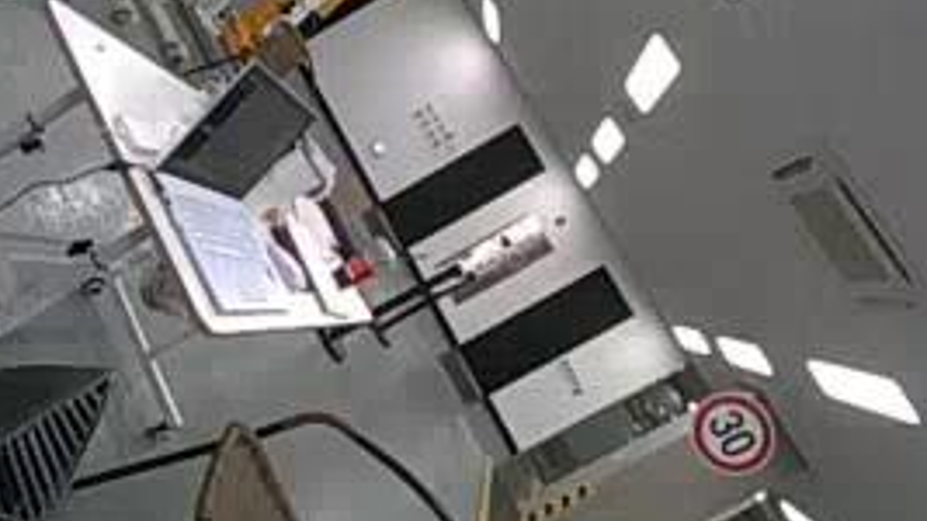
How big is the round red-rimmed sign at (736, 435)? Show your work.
True size ≈ 45.8 cm
Edge pixels: (736, 394), (736, 474)
Size in pixels = 474 − 394 = 80 px
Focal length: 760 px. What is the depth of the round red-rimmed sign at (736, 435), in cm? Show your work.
Depth = focal length × true size / size in pixels = 760 × 45.8 / 80 = 435.1 cm
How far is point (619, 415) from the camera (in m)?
9.285
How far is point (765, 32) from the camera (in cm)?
362.6
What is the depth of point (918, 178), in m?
3.098
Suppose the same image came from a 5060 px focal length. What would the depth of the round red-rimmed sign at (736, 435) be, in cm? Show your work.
Depth = focal length × true size / size in pixels = 5060 × 45.8 / 80 = 2896.8 cm
